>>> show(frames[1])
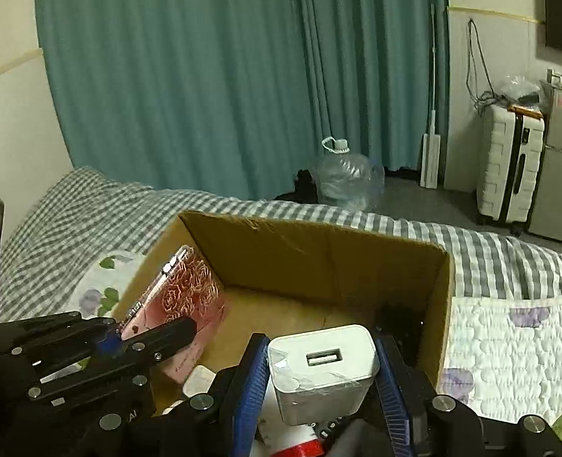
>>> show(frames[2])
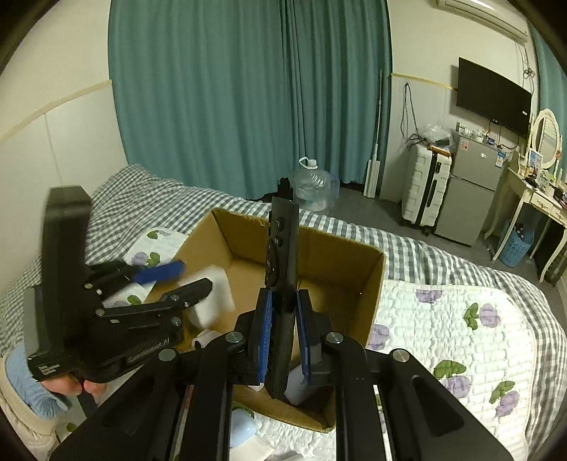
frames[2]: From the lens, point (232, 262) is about 34.6 cm away.
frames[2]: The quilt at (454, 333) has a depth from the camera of 20.8 cm.
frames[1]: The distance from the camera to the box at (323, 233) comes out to 22.1 cm.
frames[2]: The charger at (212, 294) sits 19.7 cm from the camera.
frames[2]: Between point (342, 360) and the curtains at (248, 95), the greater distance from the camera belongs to the curtains at (248, 95).
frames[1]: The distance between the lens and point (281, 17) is 159.6 cm.
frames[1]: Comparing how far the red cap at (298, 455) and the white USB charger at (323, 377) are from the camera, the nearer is the white USB charger.
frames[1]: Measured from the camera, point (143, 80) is 104.3 cm away.
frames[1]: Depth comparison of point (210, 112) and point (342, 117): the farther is point (342, 117).
